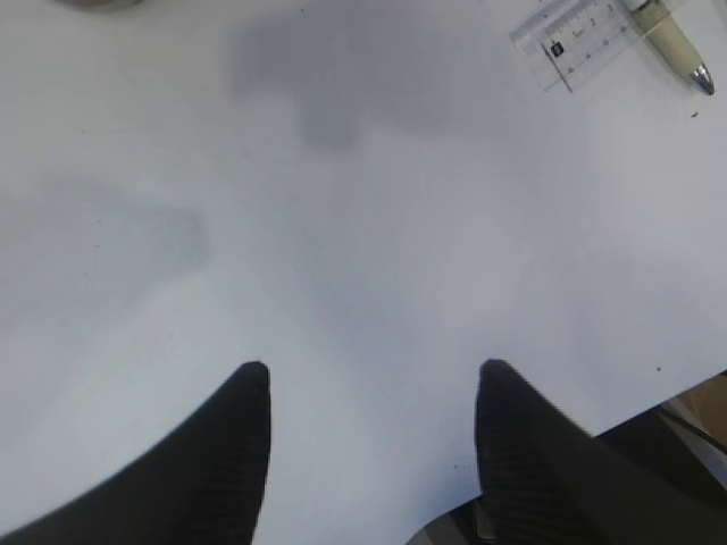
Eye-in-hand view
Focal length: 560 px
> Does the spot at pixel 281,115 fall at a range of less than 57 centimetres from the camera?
yes
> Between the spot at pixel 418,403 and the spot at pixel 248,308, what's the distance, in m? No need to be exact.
roughly 0.09 metres
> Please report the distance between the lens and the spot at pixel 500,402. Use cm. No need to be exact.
roughly 10 centimetres
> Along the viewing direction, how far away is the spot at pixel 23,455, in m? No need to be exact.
roughly 0.24 metres
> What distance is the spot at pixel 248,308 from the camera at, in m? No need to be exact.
roughly 0.24 metres
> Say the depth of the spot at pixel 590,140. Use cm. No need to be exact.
roughly 26 centimetres
